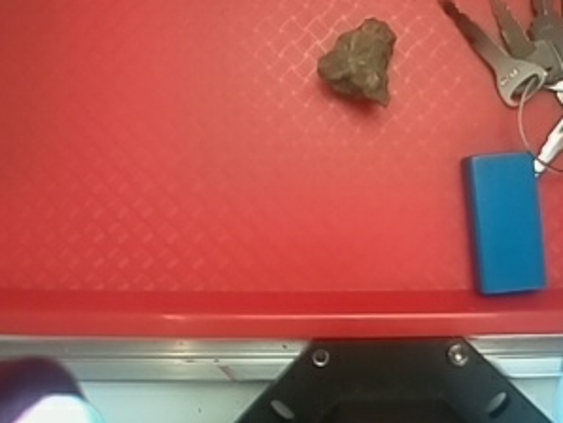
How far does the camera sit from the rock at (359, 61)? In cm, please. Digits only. 25.4
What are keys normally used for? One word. Unlocking
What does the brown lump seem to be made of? It seems to be made of stone.
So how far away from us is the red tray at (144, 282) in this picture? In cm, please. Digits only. 29.2
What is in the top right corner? A bunch of keys
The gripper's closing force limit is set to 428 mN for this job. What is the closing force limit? The closing force limit is 428 mN.
